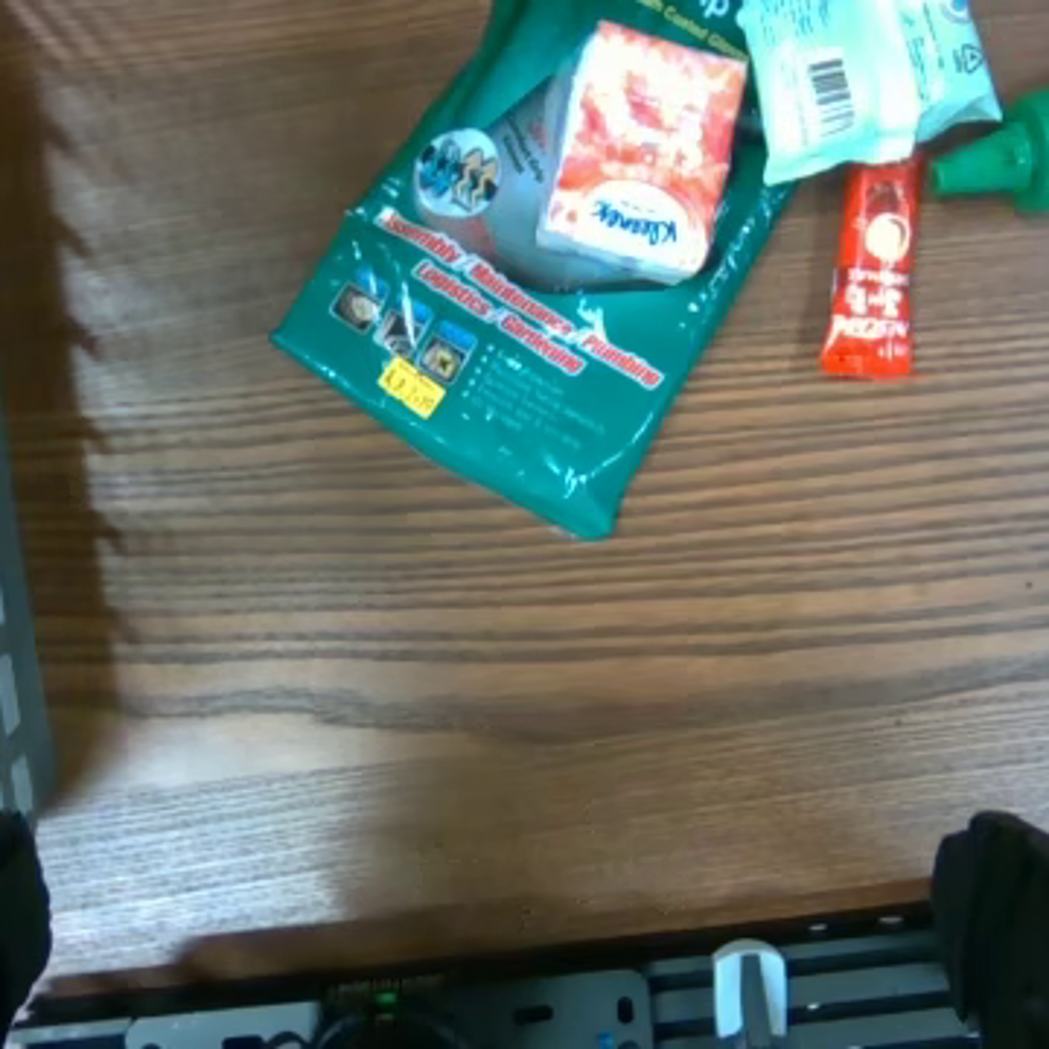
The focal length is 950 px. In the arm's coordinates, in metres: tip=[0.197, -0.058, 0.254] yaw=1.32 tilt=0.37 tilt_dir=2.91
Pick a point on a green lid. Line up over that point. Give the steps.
Green lid: pixel (1030, 158)
Going straight down, the gripper lands at: (505, 556)
Error right in the picture ≈ 0.177 m
Error up in the picture ≈ 0.140 m
Picture right, in the arm's axes = (cos(yaw), sin(yaw)) = (cos(1.32), sin(1.32)) = (0.248, 0.969)
Picture up, in the arm's axes = (-sin(yaw), cos(yaw)) = (-0.969, 0.248)
Move = error right × picture right + error up × picture up = 0.177 × (0.248, 0.969) + 0.140 × (-0.969, 0.248) = (-0.092, 0.206) m
Goal = tip + move = (0.197, -0.058) + (-0.092, 0.206) = (0.105, 0.148) m
Length of the move = √((-0.092)² + 0.206²) = 0.226 m
Lined up before the move (within 0.02 m)? 0.226 ≥ 0.02, so no
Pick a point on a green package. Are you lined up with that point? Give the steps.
Green package: pixel (505, 345)
Going straight down, the gripper lands at: (505, 556)
Error right in the picture ≈ -0.001 m
Error up in the picture ≈ 0.077 m
Picture right, in the arm's axes = (cos(yaw), sin(yaw)) = (cos(1.32), sin(1.32)) = (0.248, 0.969)
Picture up, in the arm's axes = (-sin(yaw), cos(yaw)) = (-0.969, 0.248)
Move = error right × picture right + error up × picture up = -0.001 × (0.248, 0.969) + 0.077 × (-0.969, 0.248) = (-0.075, 0.018) m
Goal = tip + move = (0.197, -0.058) + (-0.075, 0.018) = (0.122, -0.040) m
Length of the move = √((-0.075)² + 0.018²) = 0.077 m
Lined up (within 0.02 m)? 0.077 ≥ 0.02, so no
